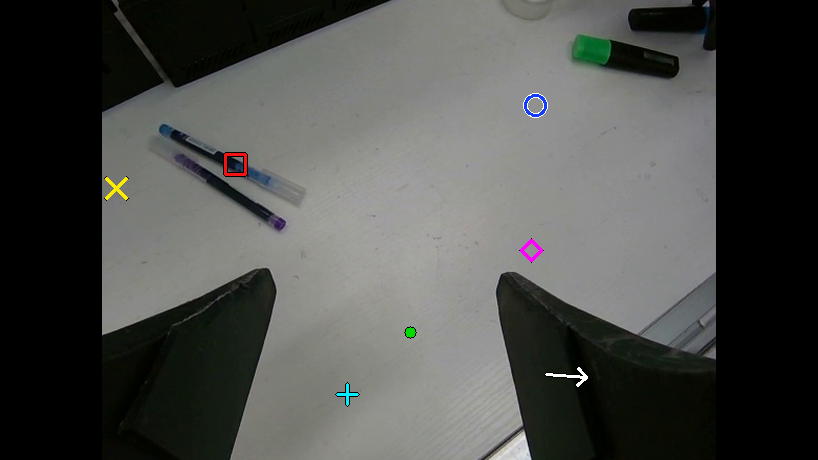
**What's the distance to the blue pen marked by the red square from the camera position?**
0.344 meters

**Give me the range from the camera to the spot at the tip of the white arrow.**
0.080 meters

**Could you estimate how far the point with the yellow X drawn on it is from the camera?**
0.337 meters

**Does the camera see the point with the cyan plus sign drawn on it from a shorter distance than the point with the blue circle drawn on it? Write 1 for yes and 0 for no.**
1

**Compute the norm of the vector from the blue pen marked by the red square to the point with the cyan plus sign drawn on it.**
0.209 meters

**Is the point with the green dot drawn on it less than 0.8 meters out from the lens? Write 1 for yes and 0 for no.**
1

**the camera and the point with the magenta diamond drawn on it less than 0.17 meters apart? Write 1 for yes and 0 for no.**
0

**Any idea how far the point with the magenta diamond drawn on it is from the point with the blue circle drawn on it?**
0.147 meters

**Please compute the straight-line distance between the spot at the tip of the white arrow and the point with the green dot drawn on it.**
0.249 meters

